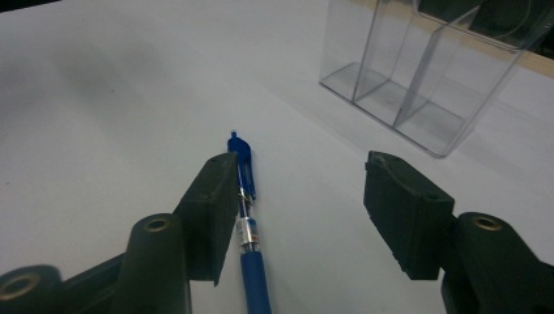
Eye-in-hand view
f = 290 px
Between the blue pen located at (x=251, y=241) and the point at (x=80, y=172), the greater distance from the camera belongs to the point at (x=80, y=172).
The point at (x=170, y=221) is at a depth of 6.7 centimetres.
